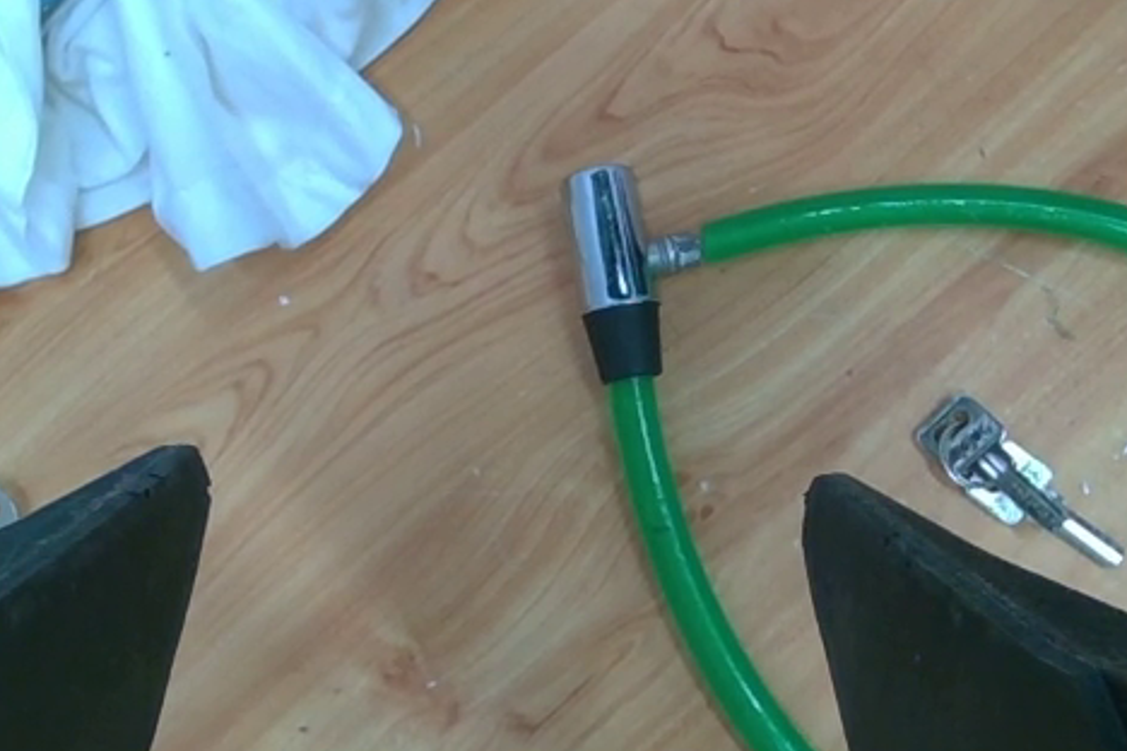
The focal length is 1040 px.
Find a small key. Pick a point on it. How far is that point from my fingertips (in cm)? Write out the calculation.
Where the fingertips would meet: at (502, 484), depth ~ 14.9 cm
Small key: at (995, 470), depth ~ 26.9 cm
Forward = object depth - fingertip depth = 26.9 - 14.9 = 12.0 cm
Right of the fingertips ~ 12.7 cm
Down from the fingertips ~ 1.2 cm
Straight-line distance = sqrt(forward**2 + right**2 + down**2) = sqrt(12.0**2 + 12.7**2 + 1.2**2) = 17.5 cm
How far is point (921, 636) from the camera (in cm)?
10.7
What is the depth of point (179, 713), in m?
0.293
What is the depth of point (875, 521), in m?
0.121
